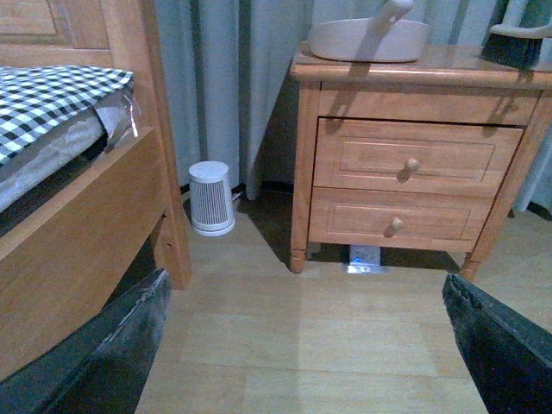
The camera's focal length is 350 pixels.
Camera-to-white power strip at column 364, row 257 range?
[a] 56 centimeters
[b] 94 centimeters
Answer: b
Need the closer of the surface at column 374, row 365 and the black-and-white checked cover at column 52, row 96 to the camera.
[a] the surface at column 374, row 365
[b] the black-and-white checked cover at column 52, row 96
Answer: b
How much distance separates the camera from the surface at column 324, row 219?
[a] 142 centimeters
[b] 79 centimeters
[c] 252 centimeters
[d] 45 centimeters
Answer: b
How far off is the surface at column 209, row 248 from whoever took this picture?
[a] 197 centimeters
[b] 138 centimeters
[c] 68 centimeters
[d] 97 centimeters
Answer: d
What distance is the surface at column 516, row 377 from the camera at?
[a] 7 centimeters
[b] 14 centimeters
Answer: a
